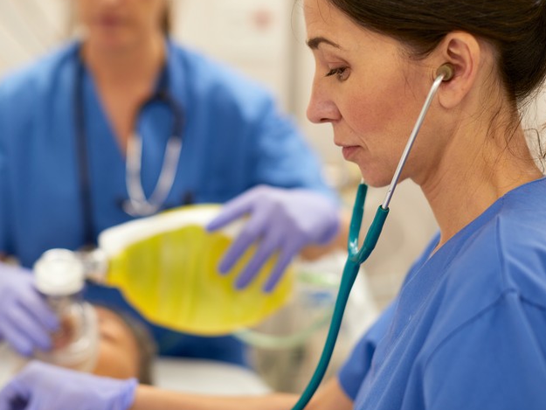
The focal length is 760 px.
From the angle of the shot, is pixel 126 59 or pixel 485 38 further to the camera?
pixel 126 59

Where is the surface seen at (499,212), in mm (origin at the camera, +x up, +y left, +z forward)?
(-8, -227, 770)

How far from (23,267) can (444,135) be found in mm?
1203

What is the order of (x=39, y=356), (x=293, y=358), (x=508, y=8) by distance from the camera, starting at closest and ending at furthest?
(x=508, y=8)
(x=39, y=356)
(x=293, y=358)

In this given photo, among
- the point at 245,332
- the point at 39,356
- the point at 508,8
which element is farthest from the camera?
the point at 245,332

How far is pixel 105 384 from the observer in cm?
109

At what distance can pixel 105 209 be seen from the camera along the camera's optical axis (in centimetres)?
167

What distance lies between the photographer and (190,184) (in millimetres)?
1693

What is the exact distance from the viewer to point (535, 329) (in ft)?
2.15

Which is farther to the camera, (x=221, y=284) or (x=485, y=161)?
(x=221, y=284)

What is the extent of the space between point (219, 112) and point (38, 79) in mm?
416

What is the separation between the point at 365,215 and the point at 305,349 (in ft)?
3.83

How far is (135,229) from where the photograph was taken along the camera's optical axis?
1.34 metres

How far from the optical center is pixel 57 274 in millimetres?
1203

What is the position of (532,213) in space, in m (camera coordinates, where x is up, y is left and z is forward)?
(-0.01, -0.26, 0.76)

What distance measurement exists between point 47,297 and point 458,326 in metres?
0.82

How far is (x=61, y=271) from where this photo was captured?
3.96ft

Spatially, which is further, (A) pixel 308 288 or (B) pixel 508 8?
(A) pixel 308 288

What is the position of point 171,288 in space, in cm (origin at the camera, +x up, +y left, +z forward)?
(-16, 19, 144)

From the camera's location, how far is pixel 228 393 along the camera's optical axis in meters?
1.48

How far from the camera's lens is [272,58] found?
2.48 meters

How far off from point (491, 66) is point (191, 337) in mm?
1088

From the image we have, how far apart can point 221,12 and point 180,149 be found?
34.5 inches
